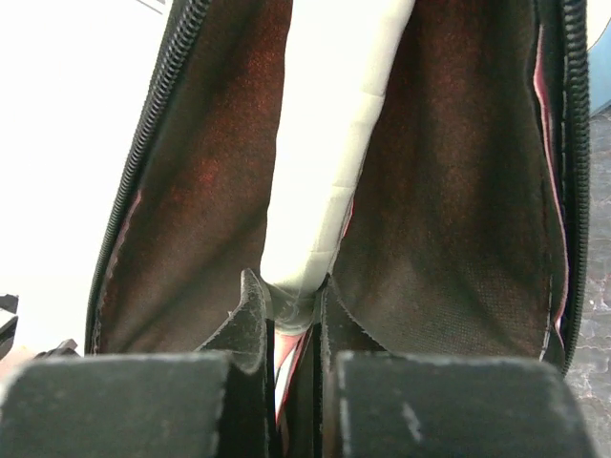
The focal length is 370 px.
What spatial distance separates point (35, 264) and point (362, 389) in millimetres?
787

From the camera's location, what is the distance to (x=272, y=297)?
12.9 centimetres

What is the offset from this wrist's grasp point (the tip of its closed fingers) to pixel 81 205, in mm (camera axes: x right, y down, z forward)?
(-406, -65, 530)

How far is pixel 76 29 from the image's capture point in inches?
24.71

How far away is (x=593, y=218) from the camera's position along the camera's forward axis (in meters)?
0.32

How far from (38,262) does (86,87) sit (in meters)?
0.32

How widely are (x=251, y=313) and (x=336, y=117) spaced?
5.7 centimetres

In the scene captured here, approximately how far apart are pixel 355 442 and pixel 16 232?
2.554 ft

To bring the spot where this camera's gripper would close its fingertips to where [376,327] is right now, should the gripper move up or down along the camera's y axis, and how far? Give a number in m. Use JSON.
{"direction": "down", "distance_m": 0.029}

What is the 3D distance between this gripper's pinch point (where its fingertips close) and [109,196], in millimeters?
670

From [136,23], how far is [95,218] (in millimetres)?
369

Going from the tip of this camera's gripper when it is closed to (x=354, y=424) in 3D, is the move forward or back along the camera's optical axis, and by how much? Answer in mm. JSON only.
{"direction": "back", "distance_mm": 118}

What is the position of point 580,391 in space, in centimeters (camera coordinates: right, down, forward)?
(23.0, 13.4, 30.7)

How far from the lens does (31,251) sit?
64.7 cm

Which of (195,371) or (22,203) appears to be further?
(22,203)

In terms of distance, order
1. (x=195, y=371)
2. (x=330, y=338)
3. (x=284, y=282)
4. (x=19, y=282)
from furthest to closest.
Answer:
(x=19, y=282) → (x=284, y=282) → (x=330, y=338) → (x=195, y=371)

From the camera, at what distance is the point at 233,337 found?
0.08m

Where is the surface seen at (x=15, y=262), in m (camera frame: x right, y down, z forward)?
(-0.497, 0.057, 0.636)

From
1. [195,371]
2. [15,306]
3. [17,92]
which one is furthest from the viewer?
[17,92]

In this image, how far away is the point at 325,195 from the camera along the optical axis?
10.9 centimetres

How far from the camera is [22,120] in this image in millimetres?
609

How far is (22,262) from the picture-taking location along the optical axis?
2.109ft

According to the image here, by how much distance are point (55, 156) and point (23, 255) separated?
0.595 feet

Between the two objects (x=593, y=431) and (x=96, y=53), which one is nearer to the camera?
(x=593, y=431)

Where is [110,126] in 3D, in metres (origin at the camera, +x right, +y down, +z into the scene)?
(-0.357, -0.191, 0.683)

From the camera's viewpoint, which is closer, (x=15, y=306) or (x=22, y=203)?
(x=15, y=306)

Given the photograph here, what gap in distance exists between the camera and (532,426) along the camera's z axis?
0.099 ft
